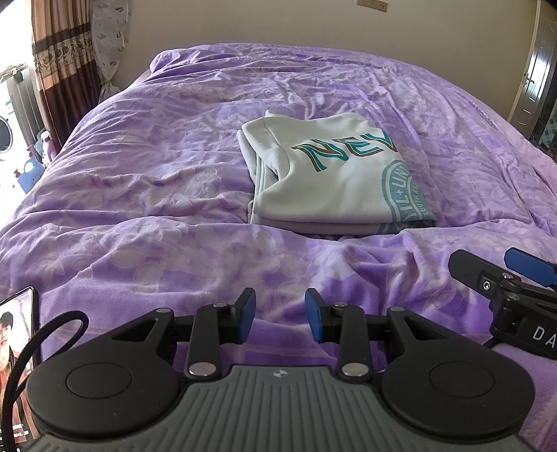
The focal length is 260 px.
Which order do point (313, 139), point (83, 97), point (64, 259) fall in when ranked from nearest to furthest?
point (64, 259)
point (313, 139)
point (83, 97)

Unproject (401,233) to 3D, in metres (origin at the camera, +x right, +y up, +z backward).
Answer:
(0.137, 0.000, -0.262)

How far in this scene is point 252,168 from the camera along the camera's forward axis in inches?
14.06

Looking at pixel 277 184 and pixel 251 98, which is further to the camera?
pixel 251 98

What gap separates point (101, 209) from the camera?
270mm

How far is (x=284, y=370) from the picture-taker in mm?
61

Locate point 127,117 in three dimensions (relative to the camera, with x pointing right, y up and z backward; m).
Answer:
(-0.312, 0.241, -0.433)

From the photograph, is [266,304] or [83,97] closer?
[266,304]

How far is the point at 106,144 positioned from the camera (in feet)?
1.198

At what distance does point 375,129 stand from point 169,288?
1.487 ft

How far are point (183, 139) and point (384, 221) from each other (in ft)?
1.233

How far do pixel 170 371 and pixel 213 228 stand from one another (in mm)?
200

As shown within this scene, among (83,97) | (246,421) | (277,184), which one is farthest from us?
(83,97)

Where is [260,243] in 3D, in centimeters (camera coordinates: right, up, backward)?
(-1.7, -1.1, -25.7)

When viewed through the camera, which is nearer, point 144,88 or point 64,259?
point 64,259

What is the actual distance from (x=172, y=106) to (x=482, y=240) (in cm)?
60.9

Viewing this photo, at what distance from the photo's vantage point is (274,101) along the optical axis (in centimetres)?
55.4

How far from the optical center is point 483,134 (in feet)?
1.921

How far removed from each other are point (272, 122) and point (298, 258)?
280 mm

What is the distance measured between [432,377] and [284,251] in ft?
0.680

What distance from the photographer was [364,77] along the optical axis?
806mm

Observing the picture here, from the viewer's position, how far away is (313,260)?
0.812 ft

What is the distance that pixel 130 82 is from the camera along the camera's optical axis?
5.289 ft
